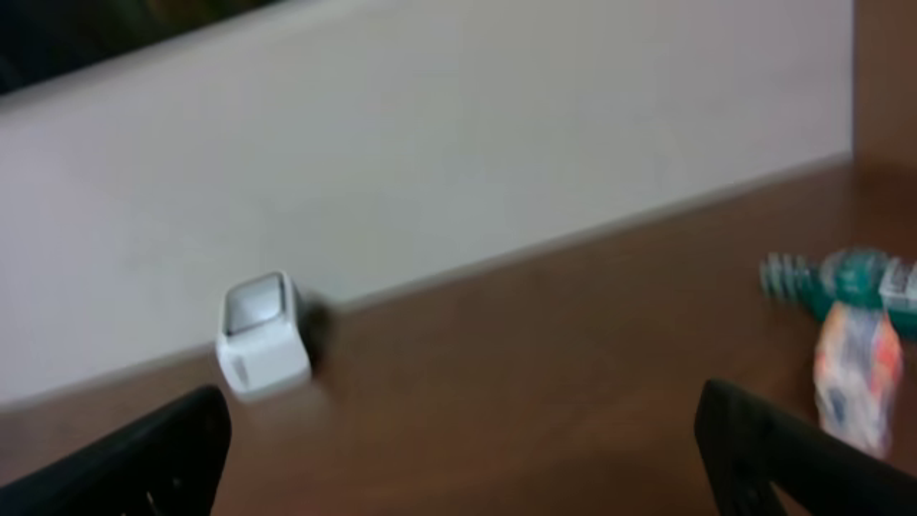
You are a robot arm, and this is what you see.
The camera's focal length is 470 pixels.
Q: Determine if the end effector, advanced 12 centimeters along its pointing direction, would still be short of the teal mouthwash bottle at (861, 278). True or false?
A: true
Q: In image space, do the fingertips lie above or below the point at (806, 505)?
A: above
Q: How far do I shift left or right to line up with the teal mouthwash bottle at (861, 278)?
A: 30.1 centimeters right
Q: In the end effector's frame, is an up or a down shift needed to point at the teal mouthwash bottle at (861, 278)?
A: down
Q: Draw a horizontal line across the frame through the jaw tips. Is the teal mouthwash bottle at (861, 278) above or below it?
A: above
